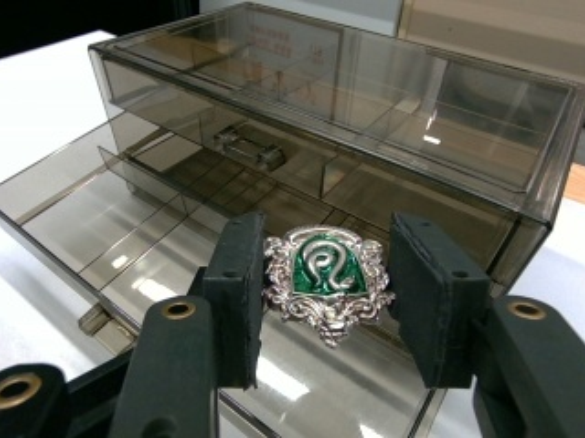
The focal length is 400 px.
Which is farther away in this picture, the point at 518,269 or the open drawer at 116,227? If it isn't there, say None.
open drawer at 116,227
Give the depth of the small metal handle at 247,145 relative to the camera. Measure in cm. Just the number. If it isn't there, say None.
17.6
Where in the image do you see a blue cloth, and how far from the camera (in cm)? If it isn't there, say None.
None
